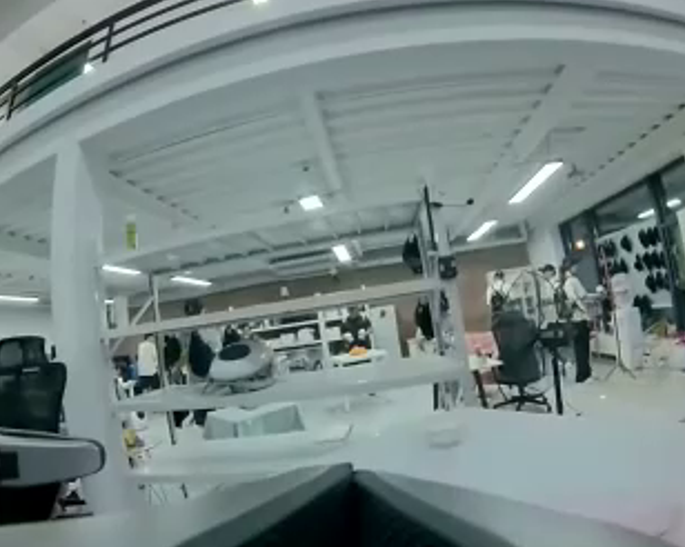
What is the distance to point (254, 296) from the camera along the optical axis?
487.8 cm

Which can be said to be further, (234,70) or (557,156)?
(557,156)

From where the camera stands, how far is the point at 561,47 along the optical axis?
159.0 cm

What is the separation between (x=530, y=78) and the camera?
2.271m

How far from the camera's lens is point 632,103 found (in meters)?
2.492

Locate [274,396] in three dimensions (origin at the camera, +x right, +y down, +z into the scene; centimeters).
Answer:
(-33.5, 60.3, 155.6)

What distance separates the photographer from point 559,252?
4318mm

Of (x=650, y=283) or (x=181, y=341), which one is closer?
(x=181, y=341)

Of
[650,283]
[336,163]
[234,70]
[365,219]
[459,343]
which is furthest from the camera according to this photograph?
[650,283]

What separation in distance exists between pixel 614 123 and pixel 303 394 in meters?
4.076

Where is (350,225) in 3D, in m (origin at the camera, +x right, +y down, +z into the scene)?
(0.054, -0.337, 2.330)

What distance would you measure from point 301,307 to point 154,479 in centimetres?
129.8

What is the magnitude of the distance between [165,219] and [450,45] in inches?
137.60

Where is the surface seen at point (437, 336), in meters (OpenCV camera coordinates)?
(0.597, 0.398, 2.033)

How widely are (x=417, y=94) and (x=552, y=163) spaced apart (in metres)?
1.717

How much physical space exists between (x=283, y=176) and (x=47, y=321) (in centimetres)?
413.3

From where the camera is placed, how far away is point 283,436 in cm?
199.6

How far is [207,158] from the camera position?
289.9 cm

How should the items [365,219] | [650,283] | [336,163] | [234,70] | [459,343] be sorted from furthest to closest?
[650,283] → [336,163] → [365,219] → [234,70] → [459,343]

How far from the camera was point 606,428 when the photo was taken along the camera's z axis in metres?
0.521

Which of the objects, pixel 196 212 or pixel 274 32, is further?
pixel 196 212

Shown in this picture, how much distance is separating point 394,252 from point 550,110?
2884mm

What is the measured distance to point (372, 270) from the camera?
16.425ft
